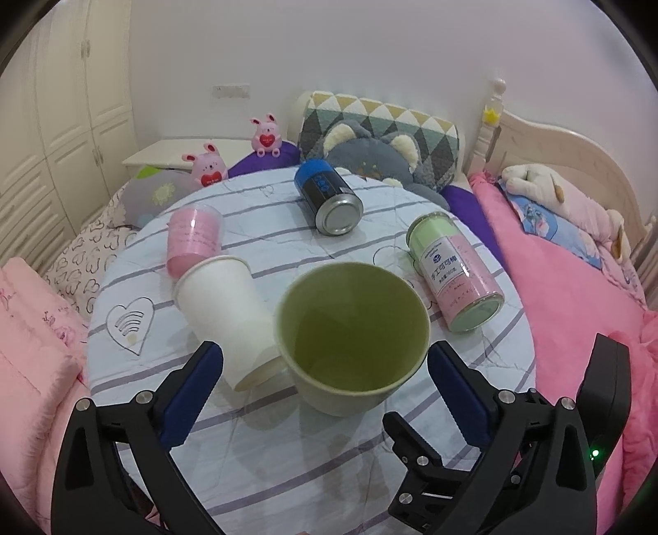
Q: Give me the range from the camera to the green cup near (x=353, y=337).
(A) 13.2in
(B) 7.1in
A: (B)
Q: Would you say pixel (x=511, y=202) is behind pixel (x=324, y=453), depth-wise, from the camera's view?
(A) No
(B) Yes
A: (B)
Q: distance from camera to the tabletop near (x=312, y=460)?
(A) 8.1in
(B) 5.7in
A: (B)
Q: Estimate the true distance between the green cup near (x=353, y=337) and the tabletop near (x=312, y=460).
(A) 3.9in
(B) 0.9in
(C) 1.9in
(D) 8.4in
A: (A)
Q: Please tell me the depth of pixel (x=366, y=334) as seen from the camera.
(A) 3.5in
(B) 6.9in
A: (B)
Q: how far pixel (x=294, y=80) from pixel (x=247, y=280)
(A) 78.8in
(B) 47.9in
A: (B)
